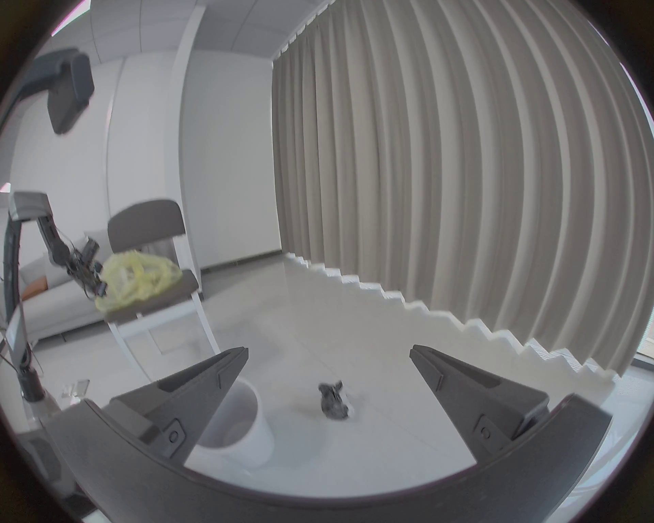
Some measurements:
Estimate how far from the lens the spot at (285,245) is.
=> 239.8cm.
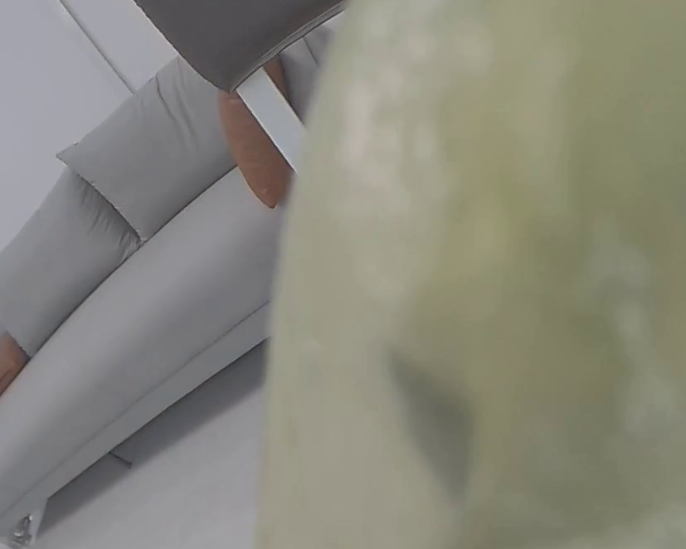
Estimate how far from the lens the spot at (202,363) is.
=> 105.8cm.
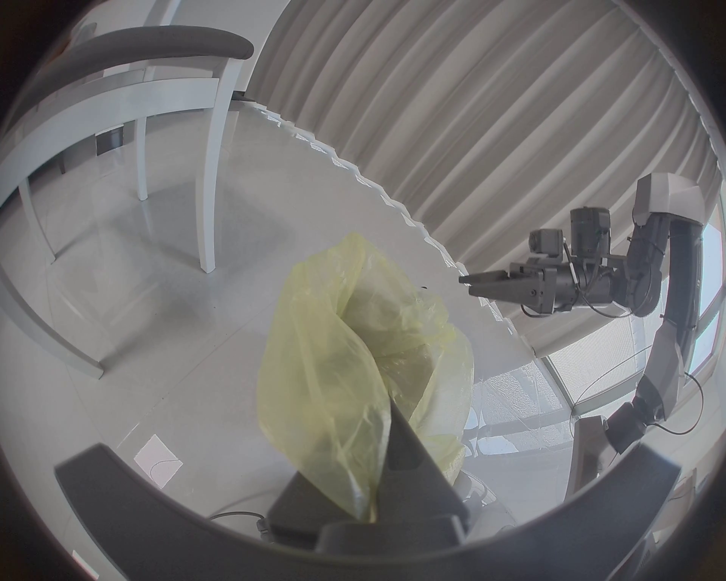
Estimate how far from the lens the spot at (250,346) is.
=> 36.8cm.
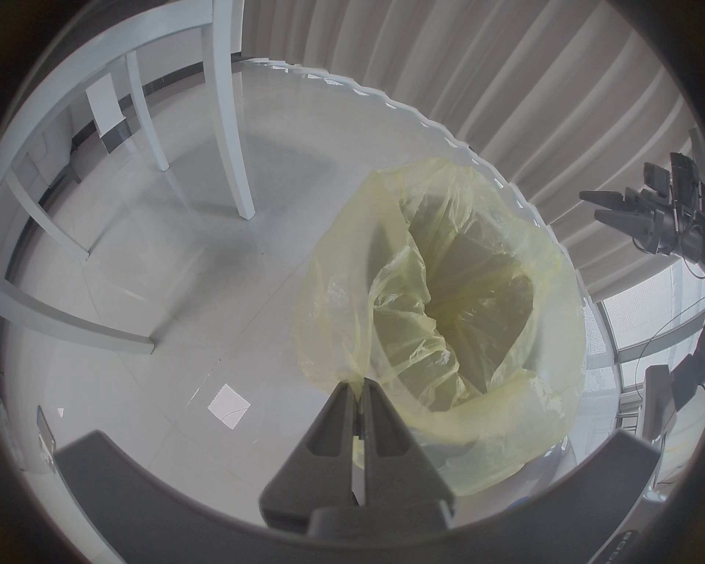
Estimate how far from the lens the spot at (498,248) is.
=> 17.5cm.
